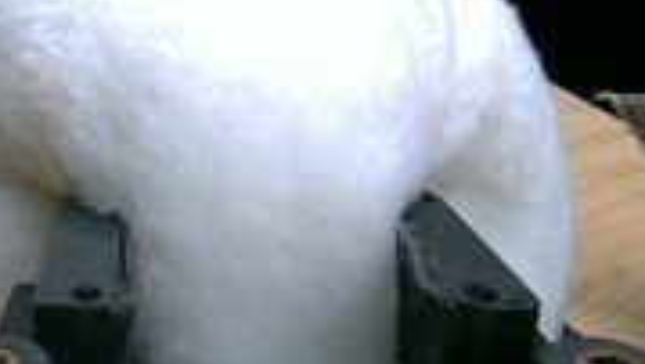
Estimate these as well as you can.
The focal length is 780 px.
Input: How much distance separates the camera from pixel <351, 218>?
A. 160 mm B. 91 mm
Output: B.
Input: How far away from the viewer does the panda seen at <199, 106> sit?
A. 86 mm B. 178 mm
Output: A.
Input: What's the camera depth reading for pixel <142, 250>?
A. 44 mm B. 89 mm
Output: B.
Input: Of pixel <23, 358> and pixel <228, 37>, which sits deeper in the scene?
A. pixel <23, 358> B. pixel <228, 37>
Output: B.
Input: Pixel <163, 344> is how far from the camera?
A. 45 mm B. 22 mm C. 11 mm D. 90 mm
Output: D.
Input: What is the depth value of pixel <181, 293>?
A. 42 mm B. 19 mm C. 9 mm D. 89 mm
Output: D.
